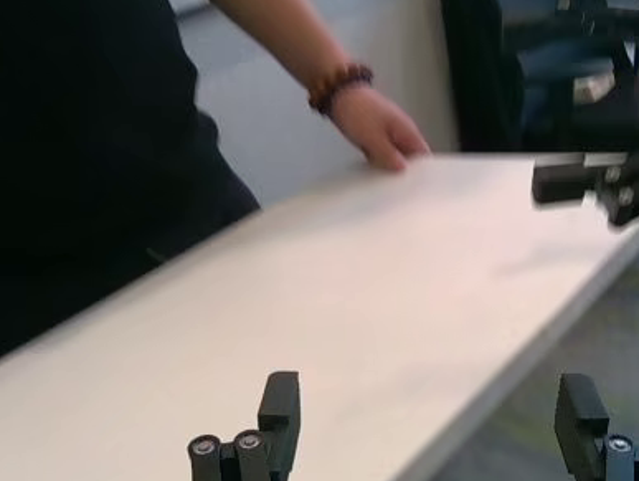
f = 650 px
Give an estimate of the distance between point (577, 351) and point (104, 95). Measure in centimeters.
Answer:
The estimated distance from point (104, 95) to point (577, 351) is 128 cm.
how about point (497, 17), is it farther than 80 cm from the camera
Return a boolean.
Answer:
True
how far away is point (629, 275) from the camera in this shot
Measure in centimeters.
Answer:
Measured from the camera, point (629, 275) is 170 cm away.
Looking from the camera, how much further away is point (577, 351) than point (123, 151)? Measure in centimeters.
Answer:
Along the optical axis, point (577, 351) is offset behind point (123, 151) by 88 cm.
